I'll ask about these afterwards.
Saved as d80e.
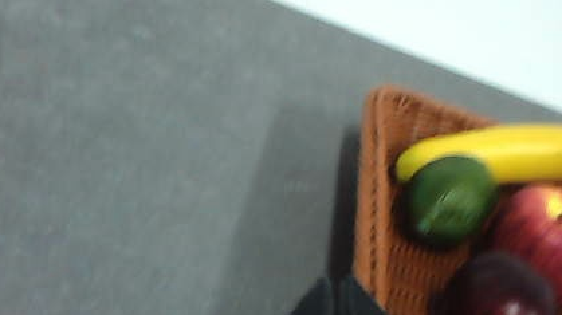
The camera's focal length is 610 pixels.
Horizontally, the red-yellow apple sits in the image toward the right.
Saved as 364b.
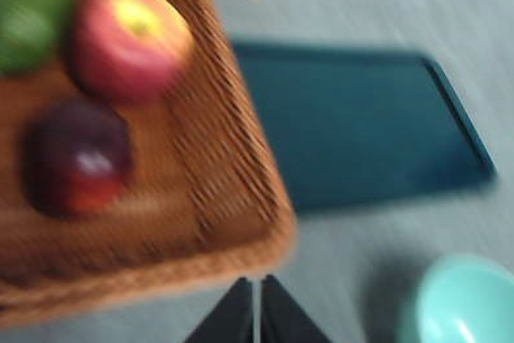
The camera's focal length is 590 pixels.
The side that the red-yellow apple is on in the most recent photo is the left.
